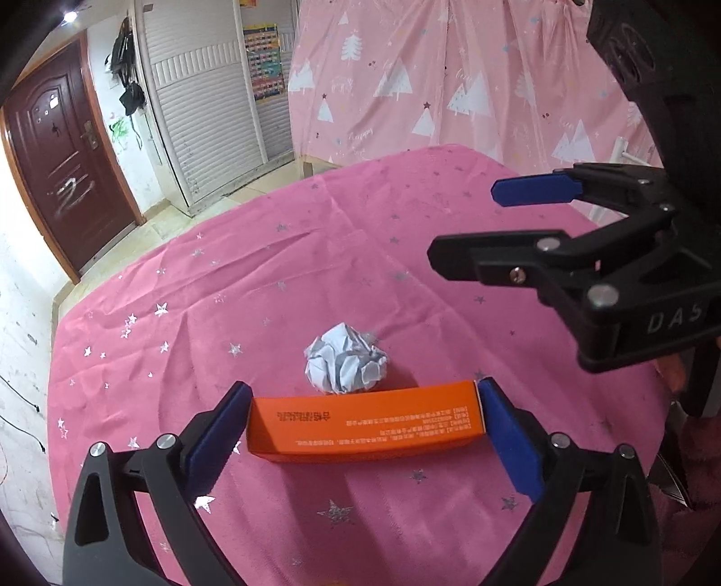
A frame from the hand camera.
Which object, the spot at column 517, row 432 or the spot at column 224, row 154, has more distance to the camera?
The spot at column 224, row 154

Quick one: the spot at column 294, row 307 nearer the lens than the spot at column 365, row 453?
No

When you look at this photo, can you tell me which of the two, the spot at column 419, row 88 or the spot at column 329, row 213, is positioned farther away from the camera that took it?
The spot at column 419, row 88

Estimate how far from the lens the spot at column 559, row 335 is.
14.0 cm

